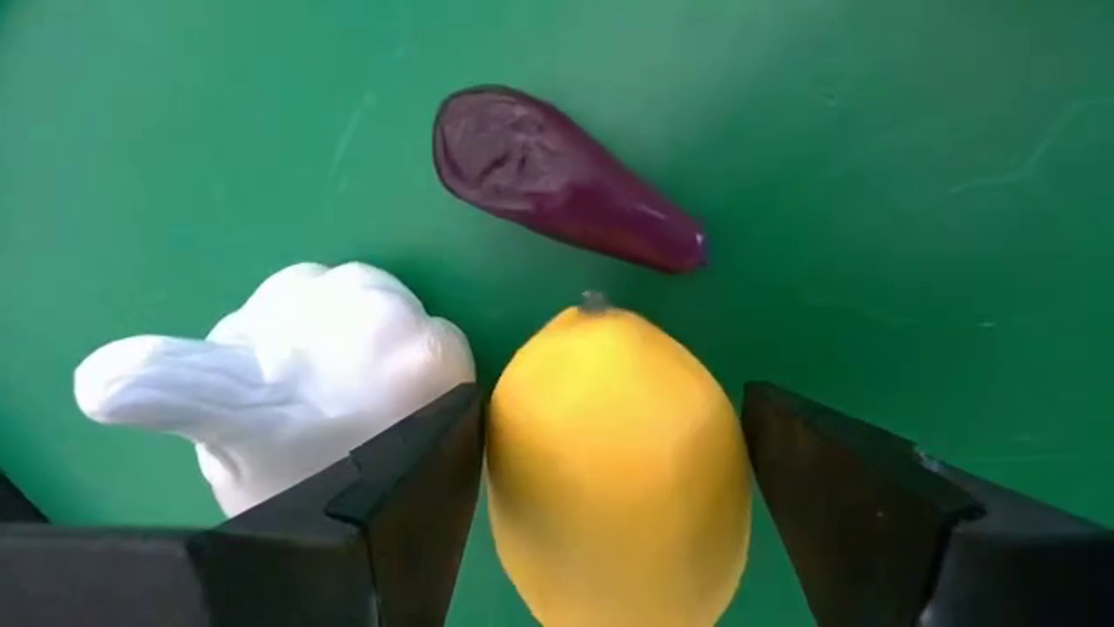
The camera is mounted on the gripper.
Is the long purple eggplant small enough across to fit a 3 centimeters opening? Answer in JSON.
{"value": true}
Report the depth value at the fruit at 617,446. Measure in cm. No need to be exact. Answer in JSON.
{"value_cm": 9}
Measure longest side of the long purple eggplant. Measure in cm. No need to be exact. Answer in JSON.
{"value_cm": 5}
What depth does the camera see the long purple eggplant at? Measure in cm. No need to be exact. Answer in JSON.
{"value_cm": 10}
